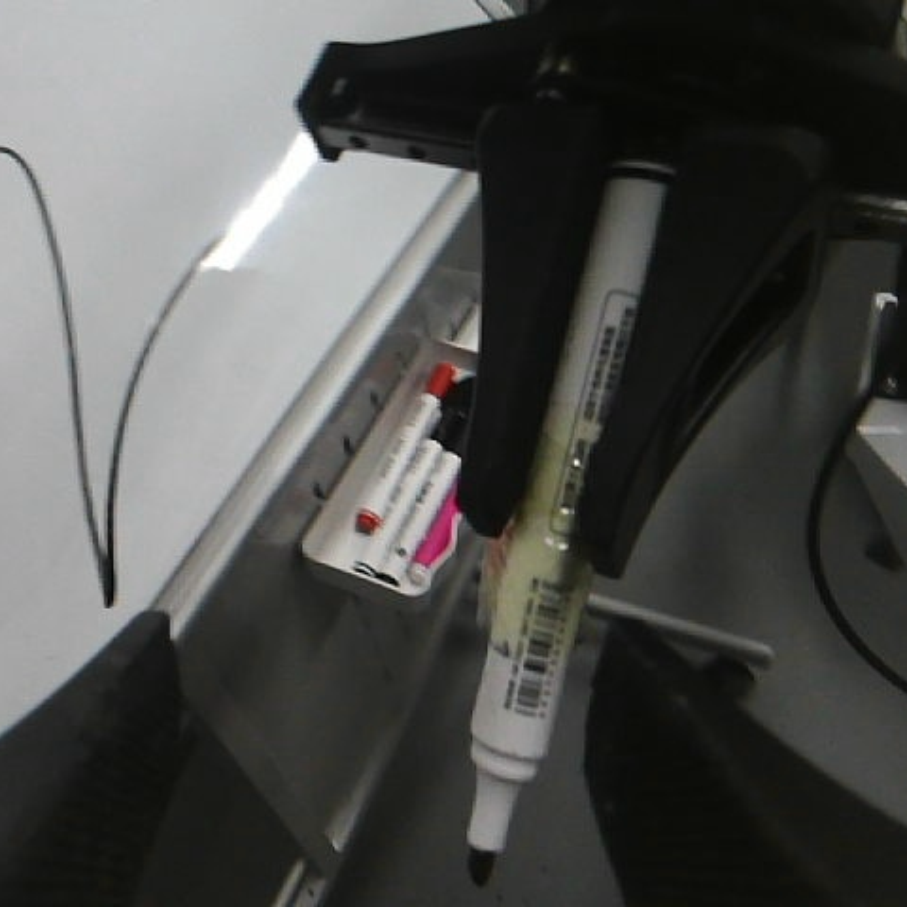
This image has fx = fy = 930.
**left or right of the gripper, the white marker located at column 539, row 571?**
right

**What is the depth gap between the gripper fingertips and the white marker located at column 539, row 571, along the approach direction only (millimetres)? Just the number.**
44

